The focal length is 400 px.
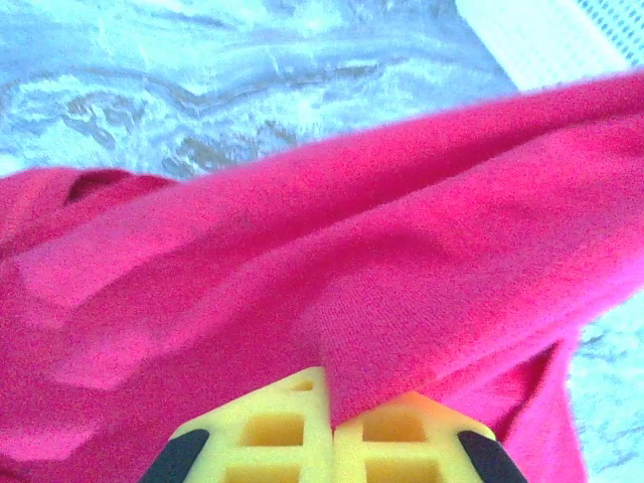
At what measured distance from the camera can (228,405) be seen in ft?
0.23

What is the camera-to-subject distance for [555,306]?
8.3cm

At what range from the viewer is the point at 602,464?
28.9 cm

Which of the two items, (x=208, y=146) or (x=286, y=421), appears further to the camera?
(x=208, y=146)

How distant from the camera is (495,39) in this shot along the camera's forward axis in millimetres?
447

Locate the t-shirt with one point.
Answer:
[332, 272]

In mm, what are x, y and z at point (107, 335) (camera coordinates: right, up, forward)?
(-101, -43, 180)

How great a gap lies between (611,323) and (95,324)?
0.40 metres

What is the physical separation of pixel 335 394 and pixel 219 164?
24.3cm

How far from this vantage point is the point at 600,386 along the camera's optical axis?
318 mm

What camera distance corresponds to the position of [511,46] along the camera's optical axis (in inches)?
16.94

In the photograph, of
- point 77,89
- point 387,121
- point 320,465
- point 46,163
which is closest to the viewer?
point 320,465

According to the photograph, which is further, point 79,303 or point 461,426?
point 79,303

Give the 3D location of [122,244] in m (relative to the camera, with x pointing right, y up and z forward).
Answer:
(-0.093, -0.001, 0.179)

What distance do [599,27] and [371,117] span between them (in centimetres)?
21.1

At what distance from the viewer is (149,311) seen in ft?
0.59

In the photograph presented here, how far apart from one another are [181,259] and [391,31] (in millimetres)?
364

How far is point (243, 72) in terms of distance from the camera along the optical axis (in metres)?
0.33
